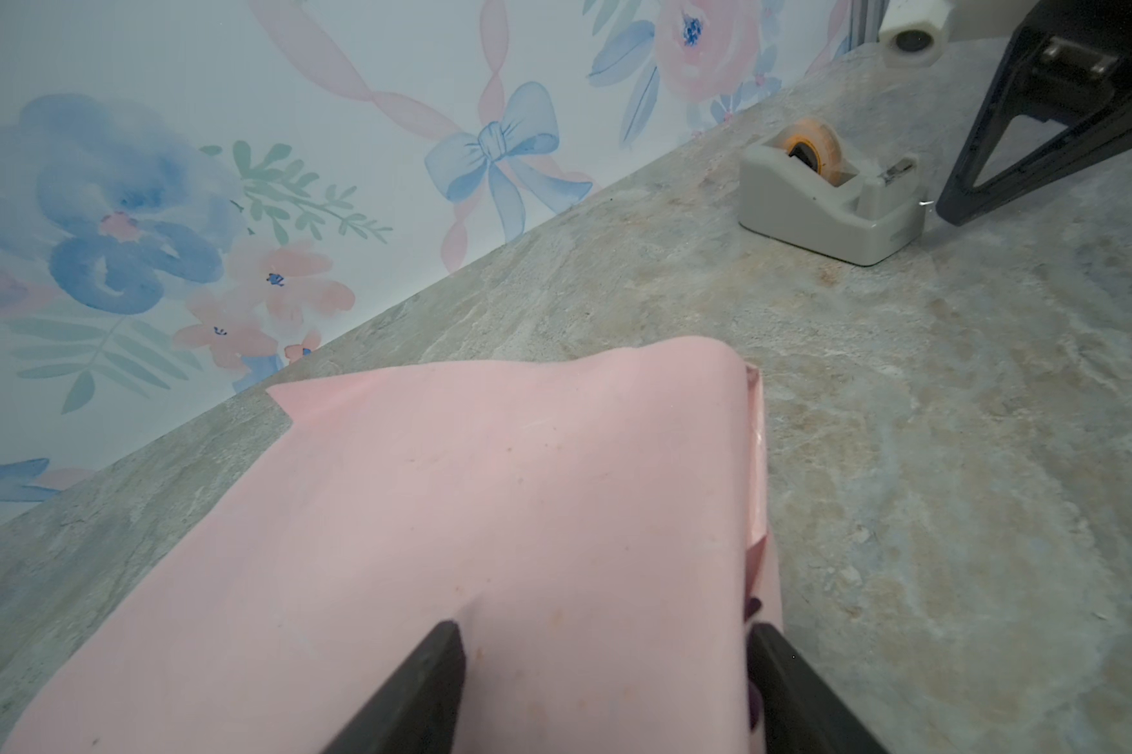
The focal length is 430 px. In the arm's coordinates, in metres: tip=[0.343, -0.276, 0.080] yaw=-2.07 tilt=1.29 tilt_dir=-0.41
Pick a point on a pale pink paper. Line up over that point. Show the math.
Pale pink paper: at (544, 503)
Going straight down, the gripper lands at: (606, 647)
Offset right in the picture: about -0.015 m
Offset up in the picture: about 0.033 m
Picture right, in the arm's axes = (cos(yaw), sin(yaw)) = (cos(-2.07), sin(-2.07)) = (-0.479, -0.878)
Picture up, in the arm's axes = (-sin(yaw), cos(yaw)) = (0.878, -0.479)
Move = offset right * picture right + offset up * picture up = -0.015 * (-0.479, -0.878) + 0.033 * (0.878, -0.479) = (0.036, -0.003) m
Target = tip + move = (0.343, -0.276) + (0.036, -0.003) = (0.379, -0.279) m
Distance to move = sqrt(0.036^2 + (-0.003)^2) = 0.036 m
Already lined up (within 0.02 m)? 0.036 >= 0.02, so no
